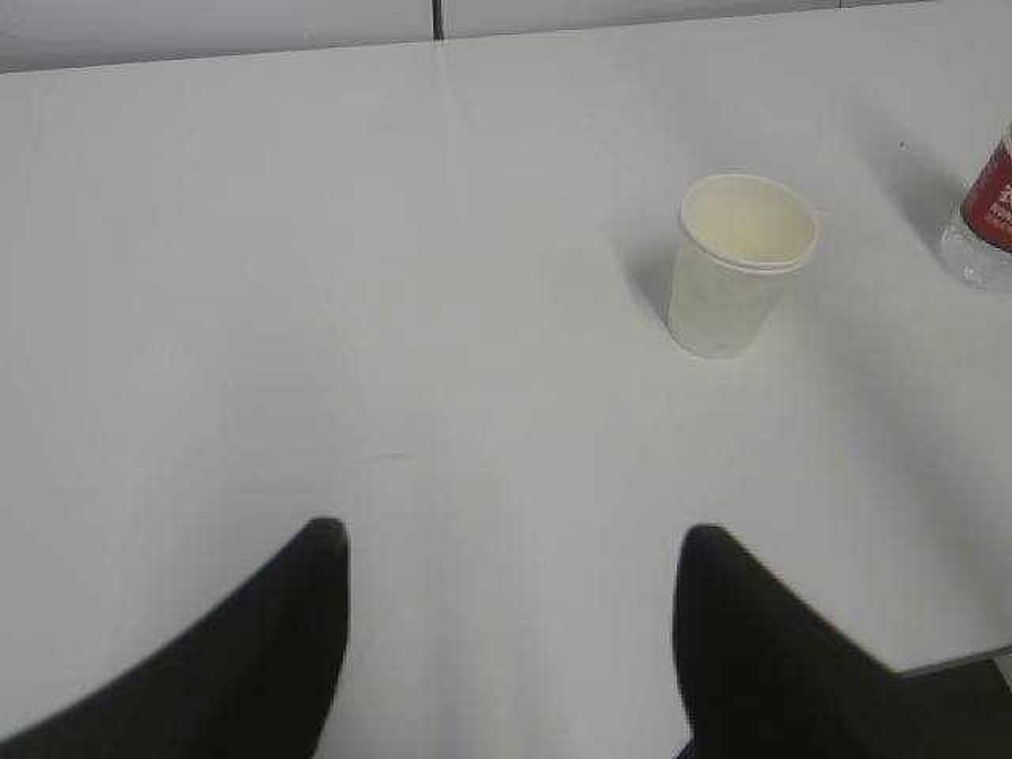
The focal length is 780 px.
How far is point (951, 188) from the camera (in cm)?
56.0
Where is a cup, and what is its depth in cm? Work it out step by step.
Pixel: (747, 228)
Edge pixels: (734, 354), (753, 176)
Size in pixels = √((753 - 734)² + (354 - 176)²) = 179 px
Actual size ≈ 9.5 cm
Depth = focal length · actual size / size in pixels = 780 · 9.5 / 179 = 41.4 cm
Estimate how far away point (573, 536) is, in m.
0.356
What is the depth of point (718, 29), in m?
0.709
